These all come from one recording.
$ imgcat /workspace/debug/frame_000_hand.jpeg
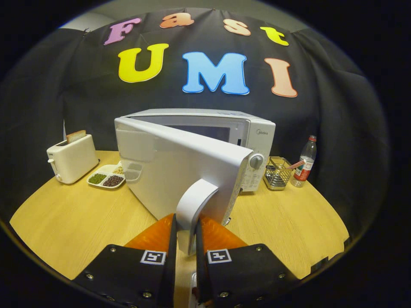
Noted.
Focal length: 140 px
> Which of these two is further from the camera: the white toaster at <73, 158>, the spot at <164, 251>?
the white toaster at <73, 158>
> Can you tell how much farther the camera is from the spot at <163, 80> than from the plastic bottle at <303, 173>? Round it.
~8 in
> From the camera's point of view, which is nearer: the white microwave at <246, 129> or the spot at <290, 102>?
the white microwave at <246, 129>
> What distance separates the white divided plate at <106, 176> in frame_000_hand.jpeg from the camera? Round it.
~16 in
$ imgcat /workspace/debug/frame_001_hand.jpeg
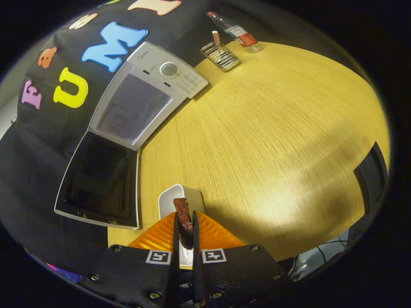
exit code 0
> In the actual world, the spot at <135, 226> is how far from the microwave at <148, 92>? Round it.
~17 in
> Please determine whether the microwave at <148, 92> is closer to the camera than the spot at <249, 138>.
no
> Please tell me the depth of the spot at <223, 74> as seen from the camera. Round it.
~14 in
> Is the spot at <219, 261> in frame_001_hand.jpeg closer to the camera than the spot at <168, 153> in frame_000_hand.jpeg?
yes
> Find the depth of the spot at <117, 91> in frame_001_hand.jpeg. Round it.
~12 in
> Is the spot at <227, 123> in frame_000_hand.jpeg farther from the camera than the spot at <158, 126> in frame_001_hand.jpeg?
no
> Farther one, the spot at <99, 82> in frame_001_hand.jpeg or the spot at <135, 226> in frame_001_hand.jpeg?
the spot at <99, 82> in frame_001_hand.jpeg
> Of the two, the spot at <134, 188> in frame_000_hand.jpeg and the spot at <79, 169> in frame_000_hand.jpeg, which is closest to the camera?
the spot at <134, 188> in frame_000_hand.jpeg
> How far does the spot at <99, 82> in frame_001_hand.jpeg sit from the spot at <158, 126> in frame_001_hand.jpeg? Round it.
~22 in
